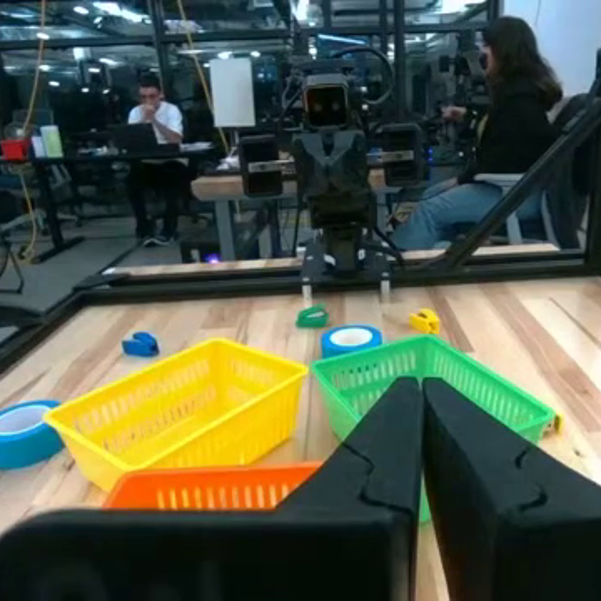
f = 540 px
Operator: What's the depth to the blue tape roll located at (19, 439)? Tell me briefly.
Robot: The distance from the camera to the blue tape roll located at (19, 439) is 0.398 m.
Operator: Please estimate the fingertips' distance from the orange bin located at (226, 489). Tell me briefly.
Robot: Straight-line range from the fingertips to the orange bin located at (226, 489): 0.223 m.
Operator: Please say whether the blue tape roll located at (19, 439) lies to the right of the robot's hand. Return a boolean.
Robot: false
